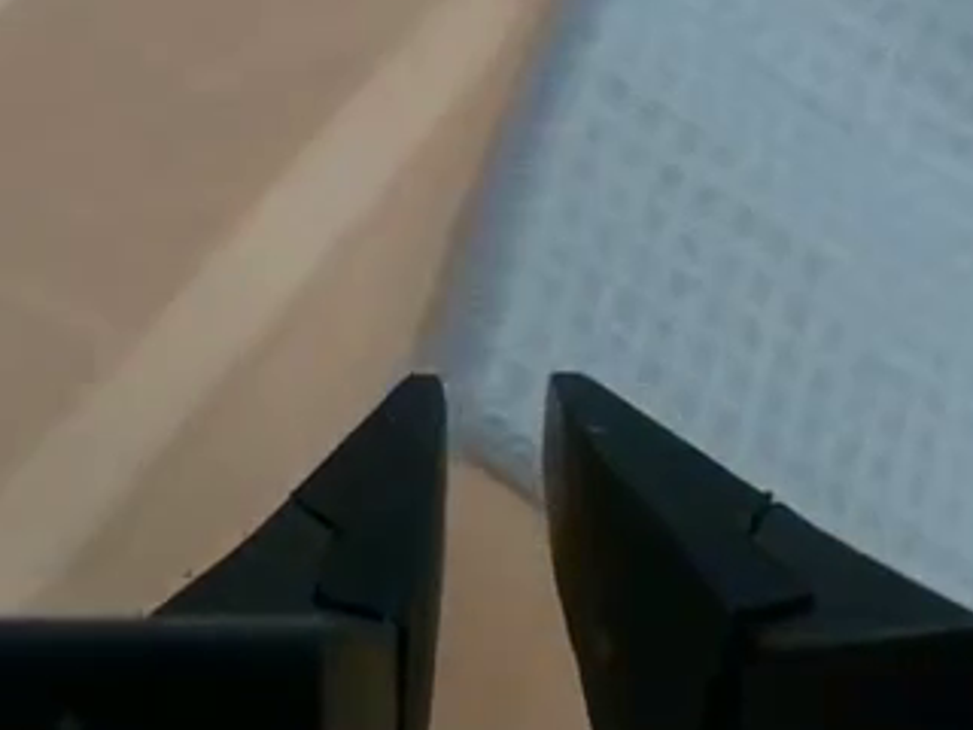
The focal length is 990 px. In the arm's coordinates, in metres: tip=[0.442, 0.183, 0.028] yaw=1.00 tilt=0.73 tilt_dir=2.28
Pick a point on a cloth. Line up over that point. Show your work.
Cloth: at (922, 217)
Going straight down, the gripper lands at: (420, 466)
Gap right in the picture ≈ 0.088 m
Gap up in the picture ≈ 0.043 m
Picture right, in the arm's axes = (cos(yaw), sin(yaw)) = (cos(1.00), sin(1.00)) = (0.540, 0.841)
Picture up, in the arm's axes = (-sin(yaw), cos(yaw)) = (-0.841, 0.540)
Move = gap right × picture right + gap up × picture up = 0.088 × (0.540, 0.841) + 0.043 × (-0.841, 0.540) = (0.011, 0.097) m
Target = tip + move = (0.442, 0.183) + (0.011, 0.097) = (0.453, 0.280) m
Distance to move = √(0.011² + 0.097²) = 0.098 m
Lined up before moving (within 0.02 m)? 0.098 ≥ 0.02, so no
